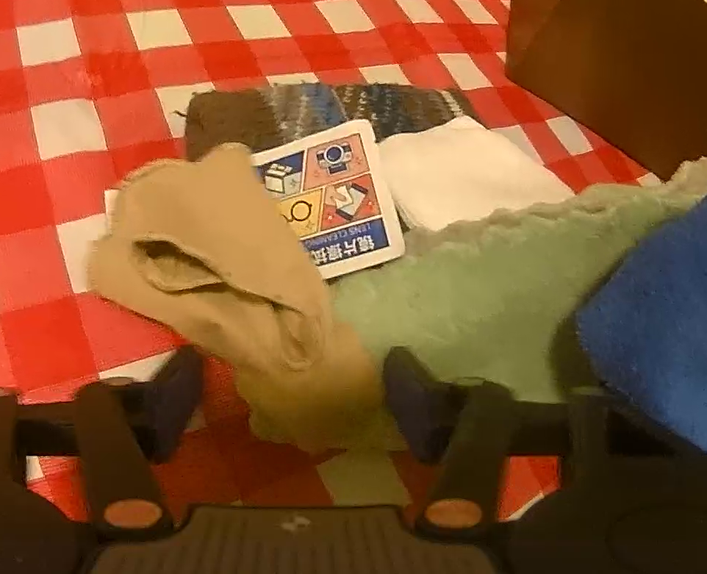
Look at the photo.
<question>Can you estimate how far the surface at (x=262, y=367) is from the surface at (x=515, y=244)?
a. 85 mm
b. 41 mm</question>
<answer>a</answer>
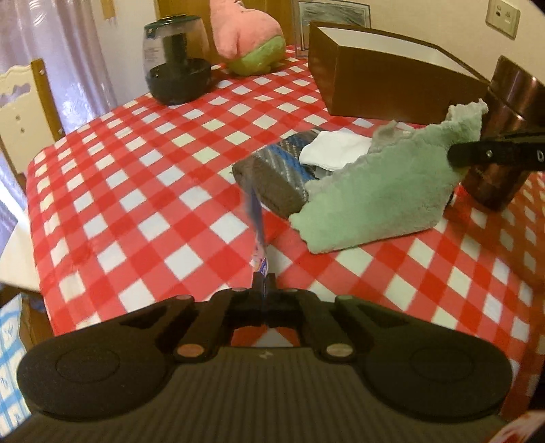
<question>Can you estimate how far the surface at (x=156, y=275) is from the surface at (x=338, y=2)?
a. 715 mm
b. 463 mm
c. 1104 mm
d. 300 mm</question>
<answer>a</answer>
